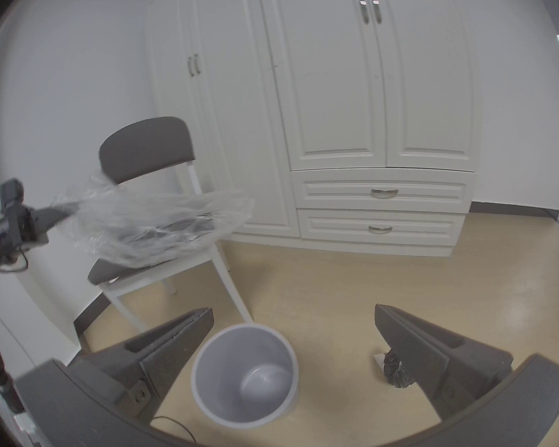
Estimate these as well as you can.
Please compare point <346, 210> and point <369, 181> and say which is nearer to the camera.
A: point <346, 210>
B: point <369, 181>
=> B
How far back from the lens is point <360, 363>?
A: 69.9 cm
B: 41.7 cm
C: 117.1 cm
D: 196.2 cm
=> B
Estimate the real-world distance between point <346, 210> and point <238, 244>.
A: 72.0 cm
B: 301.5 cm
C: 147.4 cm
=> A
Point <205, 126> or point <412, 305>: which one is nearer the camera?
A: point <205, 126>
B: point <412, 305>
=> B
